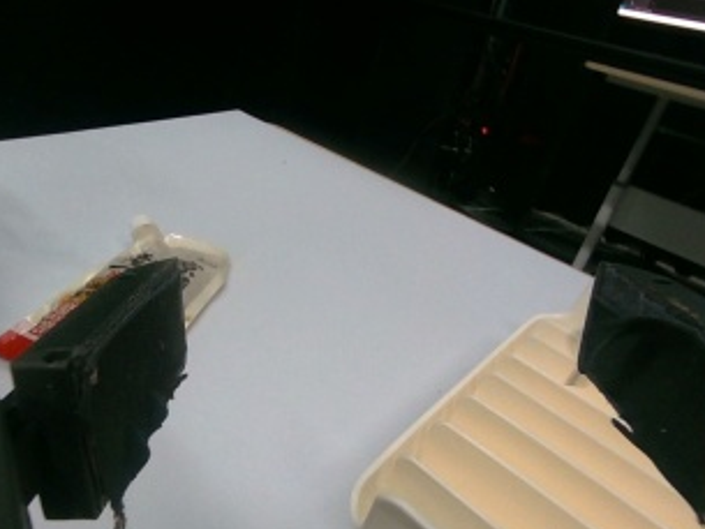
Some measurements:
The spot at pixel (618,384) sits 8.5 cm from the camera.
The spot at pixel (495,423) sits 24.1 cm from the camera.
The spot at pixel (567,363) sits 28.9 cm from the camera.
